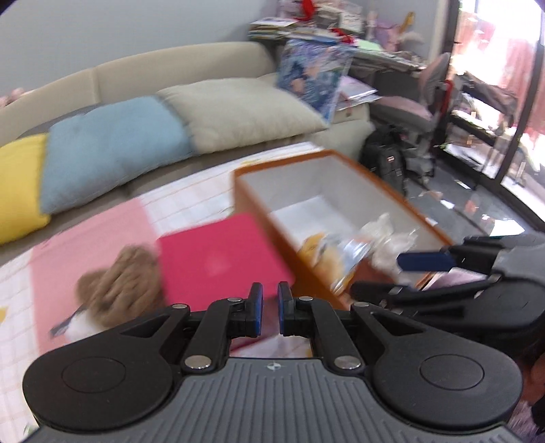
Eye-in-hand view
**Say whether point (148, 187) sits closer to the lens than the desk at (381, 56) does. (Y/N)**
Y.

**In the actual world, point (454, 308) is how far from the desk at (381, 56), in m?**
1.432 m.

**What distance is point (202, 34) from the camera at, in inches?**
43.1 in.

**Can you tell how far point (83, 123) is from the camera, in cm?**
52.3 cm.

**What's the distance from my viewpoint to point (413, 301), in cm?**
11.9 cm.

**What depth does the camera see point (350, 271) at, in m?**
0.297 m.

